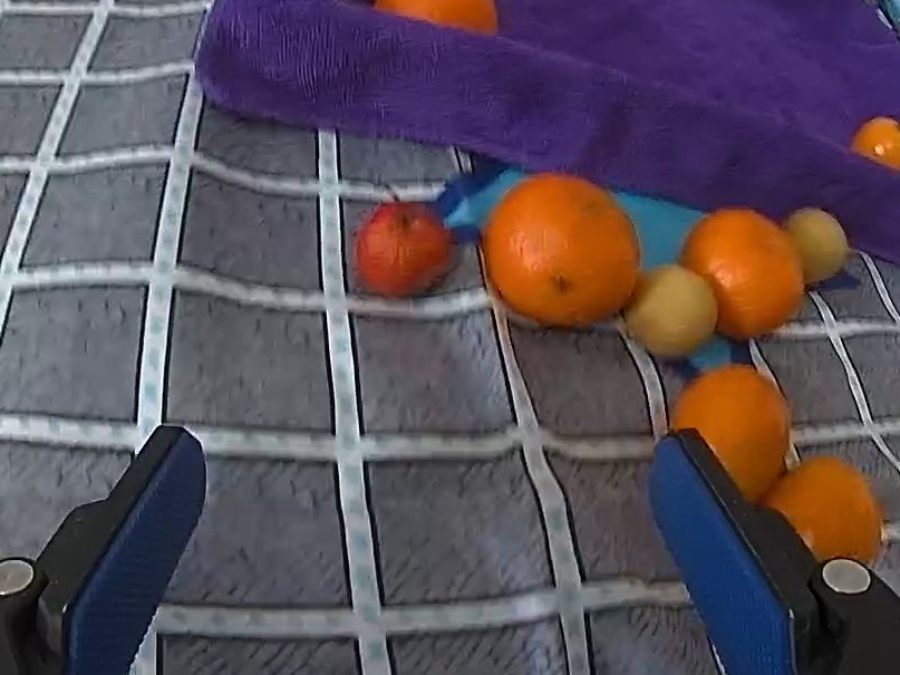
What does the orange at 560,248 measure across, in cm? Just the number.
4.0
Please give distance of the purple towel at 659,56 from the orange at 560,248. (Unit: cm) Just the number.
16.2
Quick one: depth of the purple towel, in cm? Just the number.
28.0
